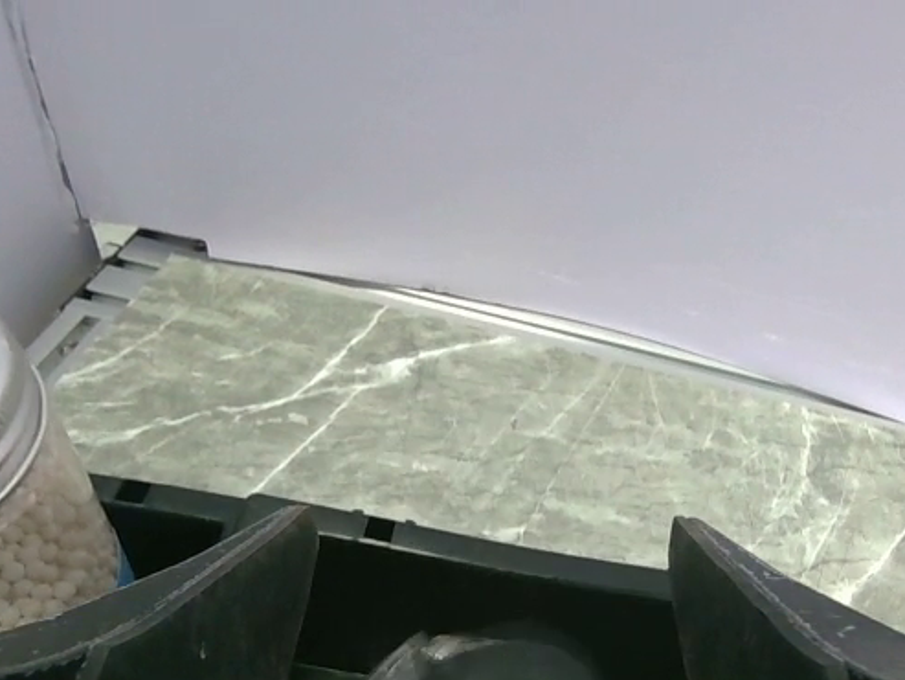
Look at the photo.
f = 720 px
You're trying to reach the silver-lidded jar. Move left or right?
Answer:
Left
